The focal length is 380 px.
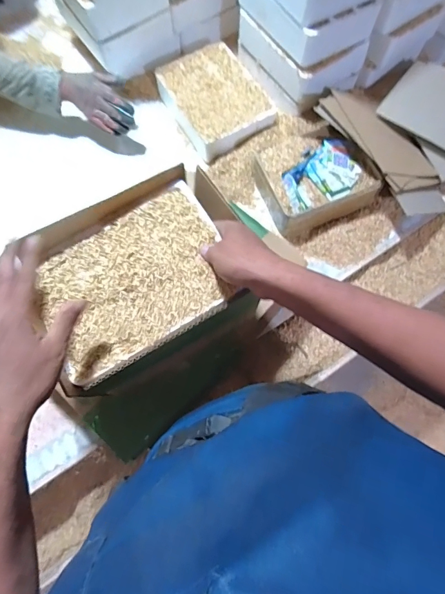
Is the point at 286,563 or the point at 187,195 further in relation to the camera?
the point at 187,195

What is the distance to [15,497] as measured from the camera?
344 millimetres

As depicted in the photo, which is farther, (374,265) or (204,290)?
(374,265)

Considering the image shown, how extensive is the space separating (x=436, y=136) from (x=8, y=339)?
34.18 inches

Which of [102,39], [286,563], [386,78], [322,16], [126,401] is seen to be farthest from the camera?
[386,78]

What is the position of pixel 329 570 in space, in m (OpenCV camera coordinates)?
(0.047, 0.118, 0.167)

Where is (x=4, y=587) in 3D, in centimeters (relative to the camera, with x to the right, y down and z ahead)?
(-18.2, 24.3, 32.2)

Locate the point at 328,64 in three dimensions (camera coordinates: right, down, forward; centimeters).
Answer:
(21.8, -47.6, 79.0)

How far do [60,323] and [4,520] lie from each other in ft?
0.576

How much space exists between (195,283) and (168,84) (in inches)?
24.02

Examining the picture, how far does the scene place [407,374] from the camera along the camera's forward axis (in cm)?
35.0

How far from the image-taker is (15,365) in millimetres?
355

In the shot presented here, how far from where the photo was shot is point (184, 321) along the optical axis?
0.453 metres

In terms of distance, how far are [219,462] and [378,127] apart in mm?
821

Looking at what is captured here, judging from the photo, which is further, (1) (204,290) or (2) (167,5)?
(2) (167,5)

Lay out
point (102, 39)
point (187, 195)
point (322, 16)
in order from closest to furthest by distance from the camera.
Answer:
1. point (187, 195)
2. point (322, 16)
3. point (102, 39)

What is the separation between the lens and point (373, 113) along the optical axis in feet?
2.773

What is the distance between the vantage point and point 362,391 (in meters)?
1.411

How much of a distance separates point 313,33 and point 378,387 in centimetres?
114.3

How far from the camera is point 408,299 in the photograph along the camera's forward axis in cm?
80.4

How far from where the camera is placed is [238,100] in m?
0.839

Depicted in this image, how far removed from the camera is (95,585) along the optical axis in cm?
21.3

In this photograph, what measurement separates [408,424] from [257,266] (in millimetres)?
1287
